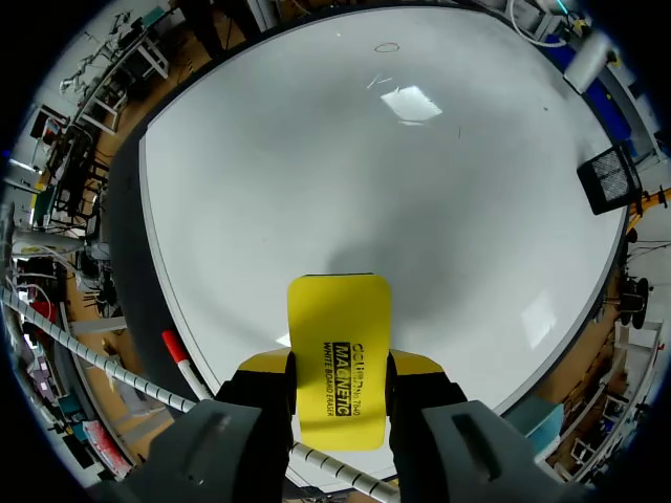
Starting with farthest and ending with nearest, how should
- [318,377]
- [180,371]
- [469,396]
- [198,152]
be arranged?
[198,152] → [180,371] → [469,396] → [318,377]

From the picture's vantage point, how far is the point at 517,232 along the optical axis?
156 mm

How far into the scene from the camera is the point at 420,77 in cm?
17.9

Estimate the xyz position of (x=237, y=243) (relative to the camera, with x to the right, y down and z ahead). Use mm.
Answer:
(-89, -11, 176)

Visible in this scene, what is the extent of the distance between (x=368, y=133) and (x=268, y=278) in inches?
6.00

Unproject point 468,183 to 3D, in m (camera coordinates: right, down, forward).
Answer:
(0.112, -0.064, 0.164)

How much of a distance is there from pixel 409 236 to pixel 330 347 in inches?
4.25

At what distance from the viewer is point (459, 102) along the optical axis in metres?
0.17

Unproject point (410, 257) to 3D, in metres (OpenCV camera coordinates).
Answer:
(0.053, 0.000, 0.163)

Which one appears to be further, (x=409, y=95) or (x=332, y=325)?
(x=409, y=95)

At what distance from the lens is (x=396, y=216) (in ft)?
0.55

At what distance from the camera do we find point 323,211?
172 millimetres

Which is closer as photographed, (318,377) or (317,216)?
(318,377)

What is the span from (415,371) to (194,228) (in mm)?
216

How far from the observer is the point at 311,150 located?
178mm

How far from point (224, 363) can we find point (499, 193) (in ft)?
0.98

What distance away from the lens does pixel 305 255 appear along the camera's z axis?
0.17 meters

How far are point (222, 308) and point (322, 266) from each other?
9.8cm

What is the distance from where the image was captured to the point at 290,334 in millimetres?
93

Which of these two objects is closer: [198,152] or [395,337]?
[395,337]

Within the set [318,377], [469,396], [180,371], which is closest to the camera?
[318,377]

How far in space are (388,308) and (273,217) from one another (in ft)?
0.41

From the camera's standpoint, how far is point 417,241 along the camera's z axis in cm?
16.4
